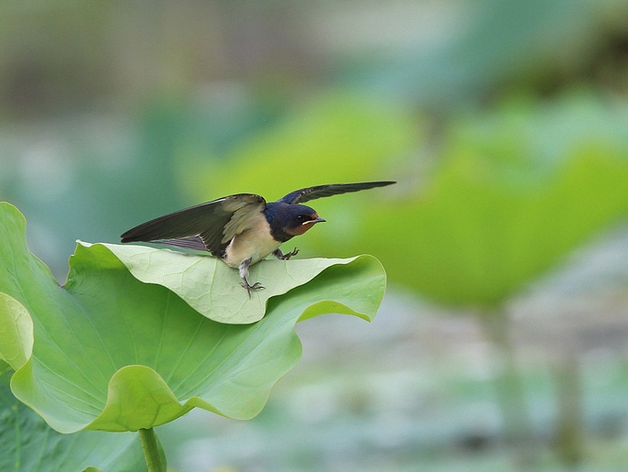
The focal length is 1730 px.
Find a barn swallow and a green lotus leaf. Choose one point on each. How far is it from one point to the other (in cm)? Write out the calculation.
Barn swallow: at (241, 225), depth ≈ 97.6 cm
Green lotus leaf: at (111, 325), depth ≈ 99.3 cm
Gap in the image plane ≈ 9.5 cm
Depth gap = 99.3 - 97.6 = 1.7 cm
Straight-line distance = √(gap in the image plane² + depth gap²) = √(9.5² + 1.7²) = 9.7 cm
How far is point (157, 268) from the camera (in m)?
0.97
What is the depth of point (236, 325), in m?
0.98
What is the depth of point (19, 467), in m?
1.05
